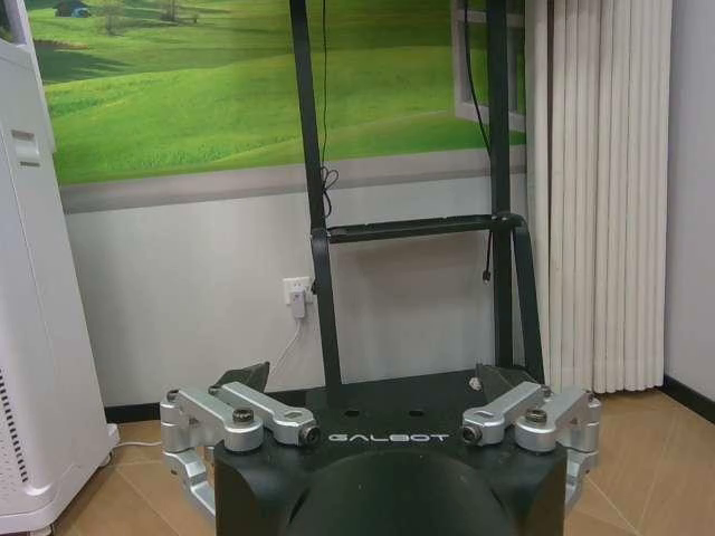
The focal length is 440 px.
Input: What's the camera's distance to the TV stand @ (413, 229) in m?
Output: 1.05 m
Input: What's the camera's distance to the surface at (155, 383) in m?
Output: 1.42 m
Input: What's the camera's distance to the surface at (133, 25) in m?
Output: 1.21 m
